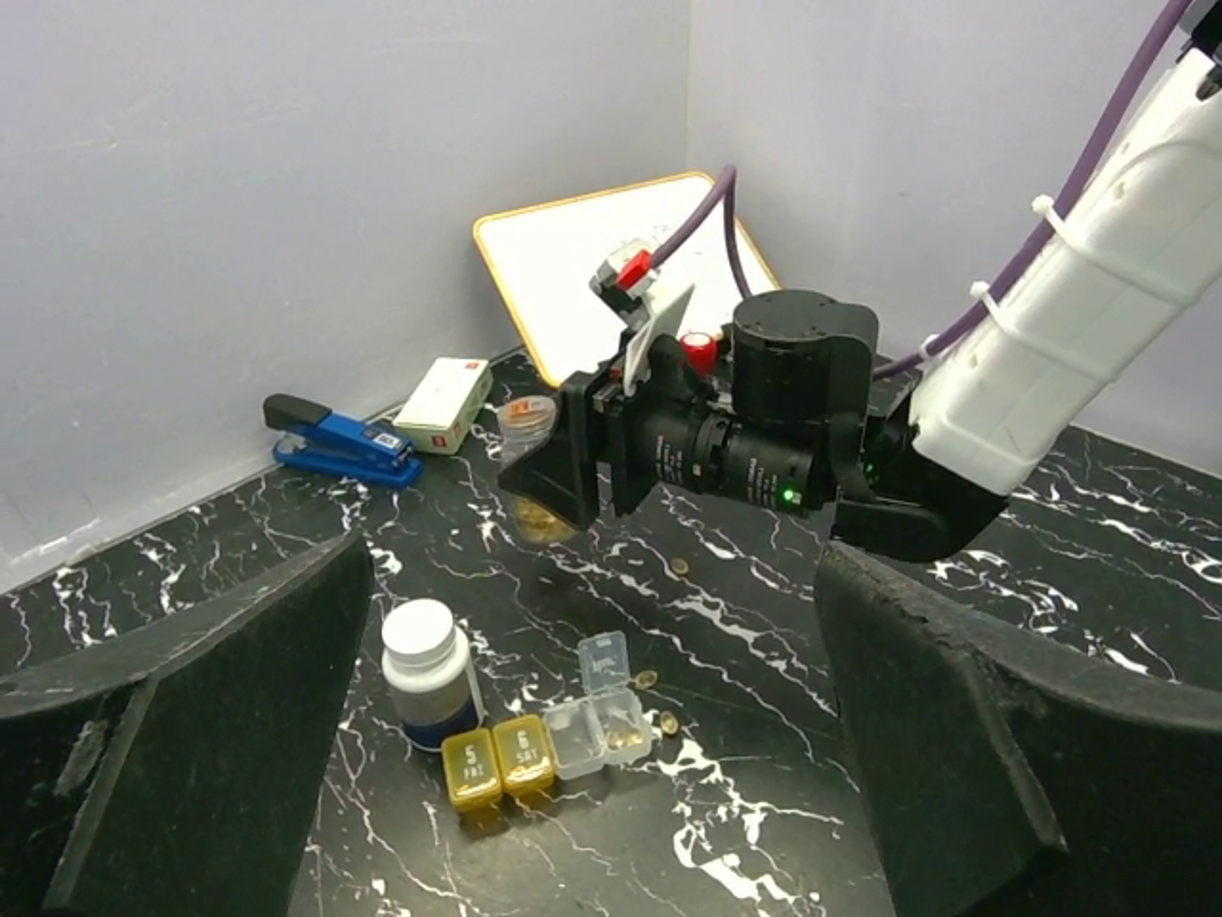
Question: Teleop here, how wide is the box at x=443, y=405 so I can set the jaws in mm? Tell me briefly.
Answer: About 61 millimeters.

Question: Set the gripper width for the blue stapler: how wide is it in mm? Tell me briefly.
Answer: Approximately 53 millimeters.

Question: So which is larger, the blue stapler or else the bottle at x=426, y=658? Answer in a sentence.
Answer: That's the blue stapler.

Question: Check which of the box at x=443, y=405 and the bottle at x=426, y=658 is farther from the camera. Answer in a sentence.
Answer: The box is the farther one.

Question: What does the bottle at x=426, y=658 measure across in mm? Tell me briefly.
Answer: Probably around 46 millimeters.

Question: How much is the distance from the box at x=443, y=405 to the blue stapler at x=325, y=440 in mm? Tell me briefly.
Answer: About 108 millimeters, straight-line.

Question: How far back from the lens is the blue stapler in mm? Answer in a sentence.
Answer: It's roughly 657 millimeters from the lens.

